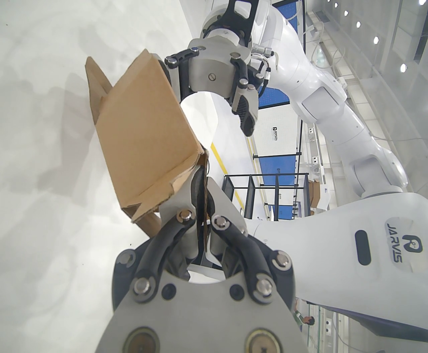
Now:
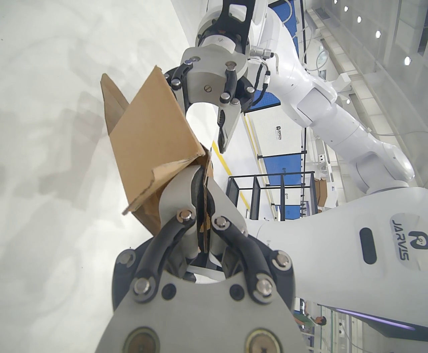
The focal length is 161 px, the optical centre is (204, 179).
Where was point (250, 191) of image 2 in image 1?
[245, 190]
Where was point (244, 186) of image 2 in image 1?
[240, 185]
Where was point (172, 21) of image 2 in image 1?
[176, 15]
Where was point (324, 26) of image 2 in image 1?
[324, 29]
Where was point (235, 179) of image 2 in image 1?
[231, 178]
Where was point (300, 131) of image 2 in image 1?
[296, 133]
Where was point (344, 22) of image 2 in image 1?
[343, 26]
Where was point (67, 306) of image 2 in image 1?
[62, 305]
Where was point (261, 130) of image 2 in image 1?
[257, 130]
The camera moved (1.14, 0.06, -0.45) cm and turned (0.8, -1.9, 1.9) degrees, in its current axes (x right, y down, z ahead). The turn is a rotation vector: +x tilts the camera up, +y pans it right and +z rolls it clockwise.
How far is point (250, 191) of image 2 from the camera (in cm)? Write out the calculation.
Same point in image 1: (245, 190)
Lens distortion: small
Without the rotation = (245, 190) rotated by (-0.8, 1.9, -1.9) degrees = (251, 191)
Parallax in x = 251 − 250 = 1 px, too small to triangulate
Depth ≈ 301.0 cm
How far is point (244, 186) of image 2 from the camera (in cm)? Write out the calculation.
Same point in image 1: (240, 185)
Lens distortion: small
Without the rotation = (240, 185) rotated by (-0.8, 1.9, -1.9) degrees = (246, 186)
Parallax in x = 246 − 244 = 2 px, too small to triangulate
Depth ≈ 279.5 cm
